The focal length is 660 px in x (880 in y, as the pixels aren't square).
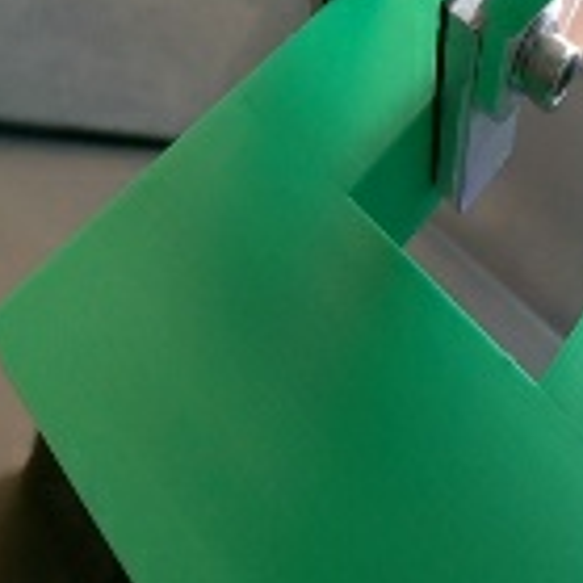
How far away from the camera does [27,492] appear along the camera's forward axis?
17.0 centimetres

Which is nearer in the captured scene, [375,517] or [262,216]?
[375,517]

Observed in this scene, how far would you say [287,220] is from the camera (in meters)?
0.115

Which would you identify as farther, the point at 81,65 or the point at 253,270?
the point at 81,65

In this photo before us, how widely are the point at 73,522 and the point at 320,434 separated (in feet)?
0.309

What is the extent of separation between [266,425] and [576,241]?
0.455m

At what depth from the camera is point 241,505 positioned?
97 mm

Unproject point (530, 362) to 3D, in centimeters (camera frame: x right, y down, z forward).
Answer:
(15.9, 3.6, 42.2)

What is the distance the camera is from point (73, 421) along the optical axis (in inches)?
4.12

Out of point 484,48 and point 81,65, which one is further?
point 81,65

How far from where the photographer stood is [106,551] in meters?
0.168

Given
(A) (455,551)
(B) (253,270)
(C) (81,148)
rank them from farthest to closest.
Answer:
1. (C) (81,148)
2. (B) (253,270)
3. (A) (455,551)

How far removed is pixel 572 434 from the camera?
95 millimetres

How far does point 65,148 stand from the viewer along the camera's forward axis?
0.327 metres

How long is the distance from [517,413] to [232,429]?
0.043 m

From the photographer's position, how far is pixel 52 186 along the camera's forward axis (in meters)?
0.296

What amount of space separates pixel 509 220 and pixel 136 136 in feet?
1.004

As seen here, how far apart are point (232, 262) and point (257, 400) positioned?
0.78 inches

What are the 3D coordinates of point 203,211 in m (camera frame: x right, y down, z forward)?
(-0.015, -0.011, 0.118)

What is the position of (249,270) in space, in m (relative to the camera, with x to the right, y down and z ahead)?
(-0.007, -0.003, 0.112)

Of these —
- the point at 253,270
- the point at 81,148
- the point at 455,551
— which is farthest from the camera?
the point at 81,148

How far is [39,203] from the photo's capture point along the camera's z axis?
282 millimetres

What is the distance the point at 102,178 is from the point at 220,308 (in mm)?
234
